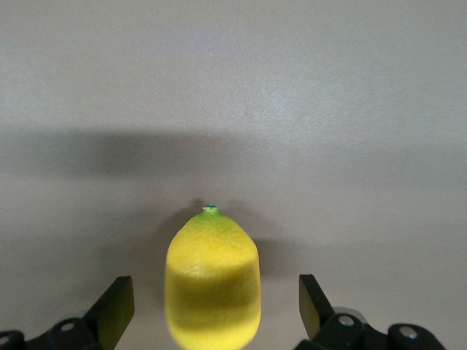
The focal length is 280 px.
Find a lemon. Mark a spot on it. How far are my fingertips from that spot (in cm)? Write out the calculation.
Where the fingertips would meet: pixel (216, 278), depth ≈ 16.4 cm
Lemon: pixel (213, 287), depth ≈ 14.1 cm
Forward = object depth - fingertip depth = 14.1 - 16.4 = -2.3 cm
Right of the fingertips ≈ 0.0 cm
Down from the fingertips ≈ -0.4 cm
Total distance = √(forward² + right² + down²) = √((-2.3)² + 0.0² + (-0.4)²) = 2.3 cm
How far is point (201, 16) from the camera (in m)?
0.174
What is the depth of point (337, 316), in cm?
10.8
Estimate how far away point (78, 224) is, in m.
0.191
